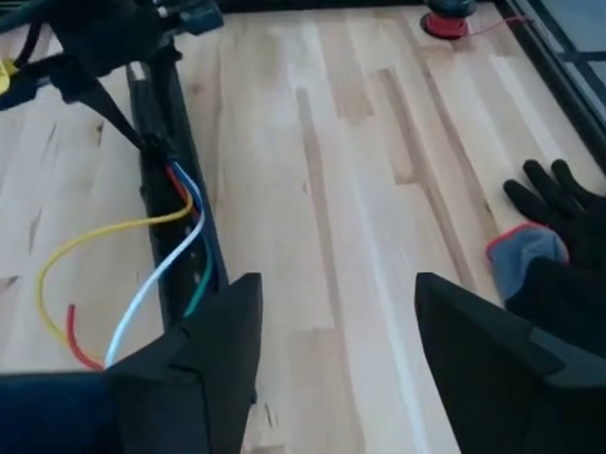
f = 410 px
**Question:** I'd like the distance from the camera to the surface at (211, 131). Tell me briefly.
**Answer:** Roughly 18 inches from the viewpoint.

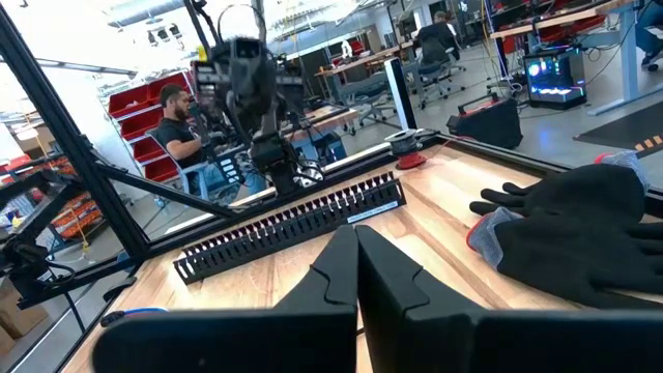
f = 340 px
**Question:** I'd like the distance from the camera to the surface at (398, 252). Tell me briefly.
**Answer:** Roughly 3 inches from the viewpoint.

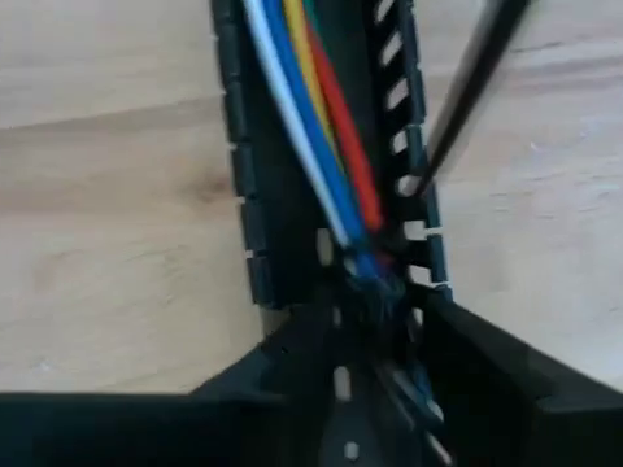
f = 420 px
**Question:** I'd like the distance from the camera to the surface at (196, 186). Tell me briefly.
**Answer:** Roughly 6 inches from the viewpoint.

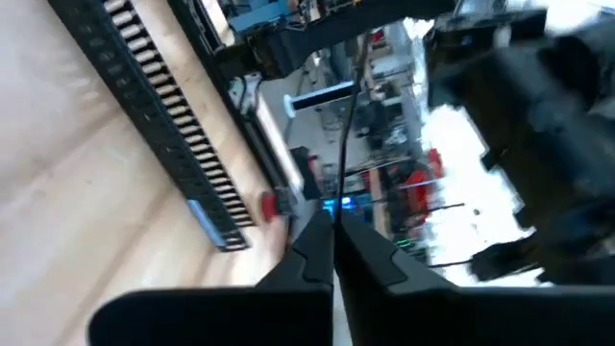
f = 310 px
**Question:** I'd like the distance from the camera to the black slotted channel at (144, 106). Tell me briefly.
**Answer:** Roughly 13 inches from the viewpoint.

